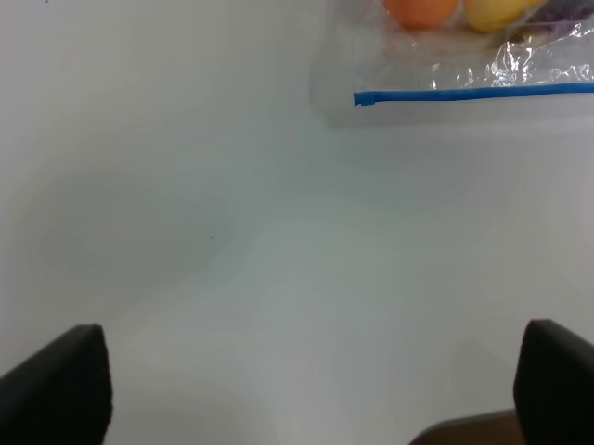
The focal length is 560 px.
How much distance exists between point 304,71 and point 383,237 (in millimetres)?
134

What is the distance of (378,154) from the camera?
15.80 inches

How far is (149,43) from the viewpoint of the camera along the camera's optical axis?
41.7 cm

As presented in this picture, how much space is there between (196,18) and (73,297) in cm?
21.9

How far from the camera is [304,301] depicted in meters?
0.379

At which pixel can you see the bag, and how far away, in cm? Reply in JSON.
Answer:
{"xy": [473, 56], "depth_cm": 40.8}

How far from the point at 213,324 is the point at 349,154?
0.495 feet

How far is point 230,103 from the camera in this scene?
40.8 cm

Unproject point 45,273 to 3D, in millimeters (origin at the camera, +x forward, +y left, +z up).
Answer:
(381, 168, -37)

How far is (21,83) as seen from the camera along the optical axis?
41.0 cm

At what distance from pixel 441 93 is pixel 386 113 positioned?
42 mm

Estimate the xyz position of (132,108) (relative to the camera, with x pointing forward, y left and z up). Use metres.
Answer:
(0.406, 0.117, 0.079)

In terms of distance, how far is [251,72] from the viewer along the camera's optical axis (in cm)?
41.3

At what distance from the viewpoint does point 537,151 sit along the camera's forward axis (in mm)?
404

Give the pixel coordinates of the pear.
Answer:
(501, 10)

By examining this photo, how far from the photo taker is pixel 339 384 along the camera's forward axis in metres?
0.368
